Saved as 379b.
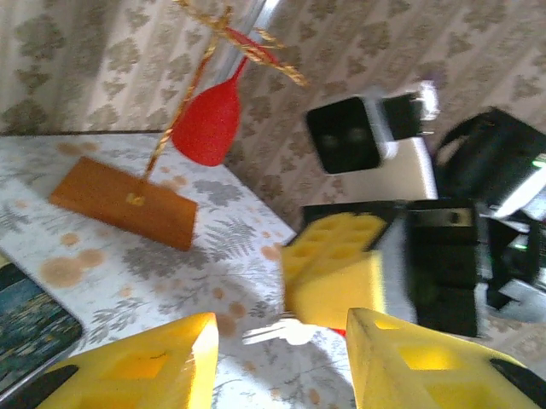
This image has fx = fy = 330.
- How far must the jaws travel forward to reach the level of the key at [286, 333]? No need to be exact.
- It's 0.03 m.
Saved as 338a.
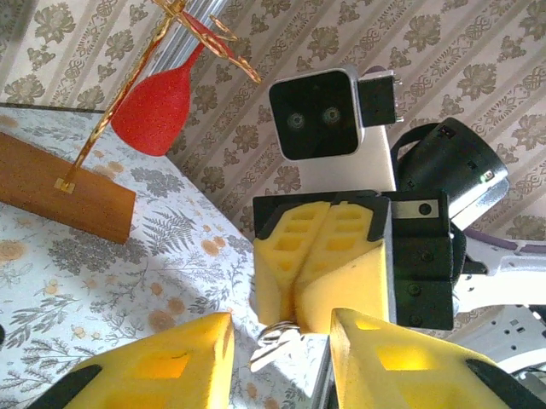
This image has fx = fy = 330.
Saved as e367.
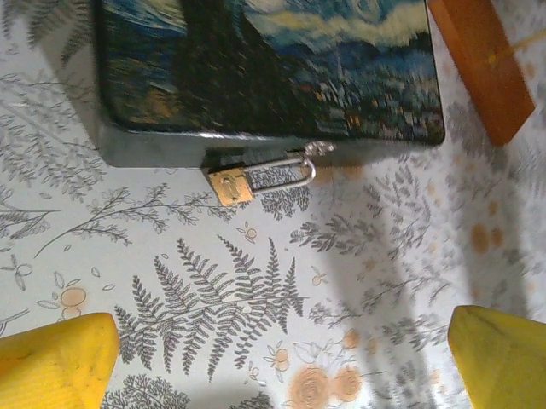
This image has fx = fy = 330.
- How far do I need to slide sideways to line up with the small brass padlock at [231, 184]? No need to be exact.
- 0.03 m to the left, more or less.
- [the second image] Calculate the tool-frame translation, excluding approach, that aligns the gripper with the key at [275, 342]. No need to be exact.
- The move is 0.00 m to the left and 0.01 m down.
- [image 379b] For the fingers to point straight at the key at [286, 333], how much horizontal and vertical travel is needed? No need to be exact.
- Move the gripper 0.00 m to the right and 0.04 m down.
